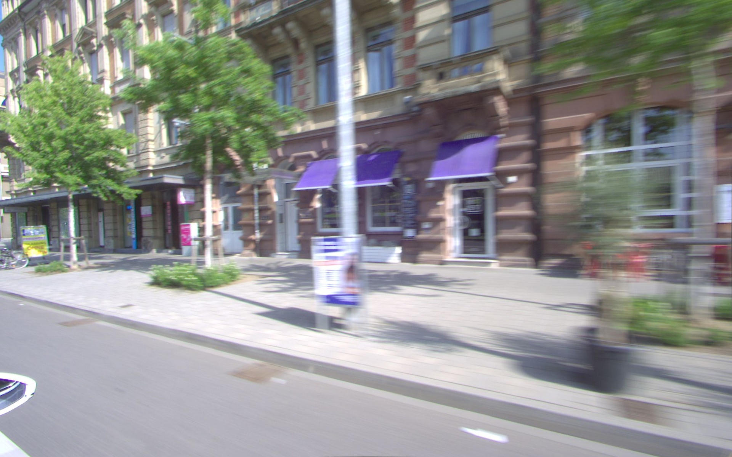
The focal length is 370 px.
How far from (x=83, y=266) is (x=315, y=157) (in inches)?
371

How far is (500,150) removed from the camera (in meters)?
10.1

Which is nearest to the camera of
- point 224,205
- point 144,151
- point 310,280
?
point 310,280

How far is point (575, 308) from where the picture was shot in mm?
5926

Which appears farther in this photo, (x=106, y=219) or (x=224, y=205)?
(x=106, y=219)

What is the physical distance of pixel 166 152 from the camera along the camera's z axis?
61.8 ft

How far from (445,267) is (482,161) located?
3.02 meters

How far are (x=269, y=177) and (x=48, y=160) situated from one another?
23.4ft

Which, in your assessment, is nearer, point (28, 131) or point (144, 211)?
point (28, 131)

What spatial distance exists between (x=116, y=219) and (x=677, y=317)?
24.7m

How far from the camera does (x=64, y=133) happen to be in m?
12.9

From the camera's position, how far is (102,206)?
22991 millimetres

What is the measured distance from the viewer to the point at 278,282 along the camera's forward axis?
29.6 feet

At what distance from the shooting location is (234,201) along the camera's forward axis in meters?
16.3

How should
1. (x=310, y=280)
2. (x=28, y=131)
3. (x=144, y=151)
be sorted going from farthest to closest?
(x=144, y=151) > (x=28, y=131) > (x=310, y=280)

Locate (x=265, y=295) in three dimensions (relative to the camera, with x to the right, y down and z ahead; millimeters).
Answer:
(-2060, 1179, 7665)

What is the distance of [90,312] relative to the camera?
706 centimetres

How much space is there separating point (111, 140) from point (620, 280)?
51.9ft

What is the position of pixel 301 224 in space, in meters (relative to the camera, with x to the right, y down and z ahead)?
(-2.50, -0.40, 14.36)

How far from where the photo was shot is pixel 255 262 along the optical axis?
1321 centimetres

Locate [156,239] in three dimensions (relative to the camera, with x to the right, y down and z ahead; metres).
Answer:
(-10.83, 0.20, 19.35)

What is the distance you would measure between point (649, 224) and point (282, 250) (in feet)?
45.7
